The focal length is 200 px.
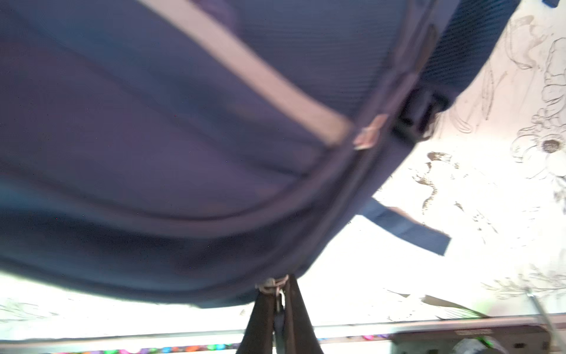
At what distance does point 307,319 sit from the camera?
2.67 inches

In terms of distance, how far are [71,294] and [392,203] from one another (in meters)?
0.347

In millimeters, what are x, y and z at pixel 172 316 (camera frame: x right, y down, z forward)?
(-113, 145, 213)

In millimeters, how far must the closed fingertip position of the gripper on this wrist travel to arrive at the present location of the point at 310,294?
155

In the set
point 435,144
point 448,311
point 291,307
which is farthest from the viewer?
point 448,311

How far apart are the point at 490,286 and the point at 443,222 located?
0.328ft

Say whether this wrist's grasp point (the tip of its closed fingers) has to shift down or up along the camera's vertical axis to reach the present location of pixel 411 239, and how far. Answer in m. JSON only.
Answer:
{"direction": "down", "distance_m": 0.020}

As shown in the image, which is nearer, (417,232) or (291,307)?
(291,307)

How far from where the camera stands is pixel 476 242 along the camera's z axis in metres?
0.232

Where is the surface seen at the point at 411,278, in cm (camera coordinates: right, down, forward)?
(15.5, 11.5, 23.0)

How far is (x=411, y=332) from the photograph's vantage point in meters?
0.230

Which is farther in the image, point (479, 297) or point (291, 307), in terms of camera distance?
point (479, 297)

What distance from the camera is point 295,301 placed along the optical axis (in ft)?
0.247

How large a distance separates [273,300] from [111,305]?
229 millimetres

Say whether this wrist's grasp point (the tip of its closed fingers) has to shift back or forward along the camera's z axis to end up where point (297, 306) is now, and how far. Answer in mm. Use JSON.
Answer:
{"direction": "back", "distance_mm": 22}

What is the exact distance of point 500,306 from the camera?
0.243 m

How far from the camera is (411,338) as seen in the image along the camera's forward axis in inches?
9.05

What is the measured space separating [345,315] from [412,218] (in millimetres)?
129

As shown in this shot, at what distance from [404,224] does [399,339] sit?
126 mm

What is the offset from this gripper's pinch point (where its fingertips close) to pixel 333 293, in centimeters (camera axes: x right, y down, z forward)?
(6.4, 7.7, 13.0)

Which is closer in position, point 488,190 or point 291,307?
point 291,307

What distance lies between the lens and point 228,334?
22.0 centimetres

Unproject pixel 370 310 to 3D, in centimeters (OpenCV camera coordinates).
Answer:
(10.8, 14.9, 23.0)

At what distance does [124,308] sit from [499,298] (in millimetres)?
430

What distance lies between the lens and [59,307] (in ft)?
0.668

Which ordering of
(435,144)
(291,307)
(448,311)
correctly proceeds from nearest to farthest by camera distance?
(291,307), (435,144), (448,311)

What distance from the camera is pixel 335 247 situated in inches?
8.62
